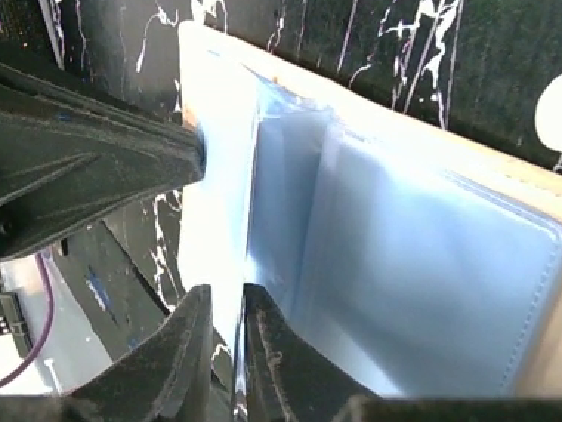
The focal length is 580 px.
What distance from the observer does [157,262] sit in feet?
0.950

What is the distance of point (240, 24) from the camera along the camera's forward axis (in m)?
0.175

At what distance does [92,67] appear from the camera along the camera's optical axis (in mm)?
293

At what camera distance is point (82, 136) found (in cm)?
18.1

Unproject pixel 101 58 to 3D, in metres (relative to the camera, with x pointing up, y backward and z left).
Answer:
(0.075, -0.279, 0.088)

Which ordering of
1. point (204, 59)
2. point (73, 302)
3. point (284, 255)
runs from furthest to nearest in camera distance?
point (73, 302) → point (204, 59) → point (284, 255)

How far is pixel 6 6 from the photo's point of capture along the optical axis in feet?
1.009

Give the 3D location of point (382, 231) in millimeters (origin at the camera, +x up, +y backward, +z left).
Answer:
(-5, -141, -24)

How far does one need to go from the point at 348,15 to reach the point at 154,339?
0.087 meters

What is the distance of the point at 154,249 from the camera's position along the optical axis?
0.946 feet

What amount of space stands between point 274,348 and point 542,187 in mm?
56

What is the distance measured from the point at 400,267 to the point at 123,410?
85 millimetres

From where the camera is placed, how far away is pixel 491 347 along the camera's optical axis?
123mm

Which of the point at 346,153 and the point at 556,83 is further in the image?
the point at 346,153

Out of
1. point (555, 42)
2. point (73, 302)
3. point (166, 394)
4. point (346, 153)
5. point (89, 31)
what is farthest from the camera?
point (73, 302)

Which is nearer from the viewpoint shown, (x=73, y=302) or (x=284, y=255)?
(x=284, y=255)

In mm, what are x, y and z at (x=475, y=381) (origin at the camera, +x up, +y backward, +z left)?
(-37, -128, -42)

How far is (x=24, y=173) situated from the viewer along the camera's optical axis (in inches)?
7.35

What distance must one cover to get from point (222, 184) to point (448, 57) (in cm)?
9.4

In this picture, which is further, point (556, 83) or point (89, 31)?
point (89, 31)

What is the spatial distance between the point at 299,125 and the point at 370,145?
2.1 cm

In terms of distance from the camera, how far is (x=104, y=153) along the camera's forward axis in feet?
0.617

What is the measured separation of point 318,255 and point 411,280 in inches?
1.34
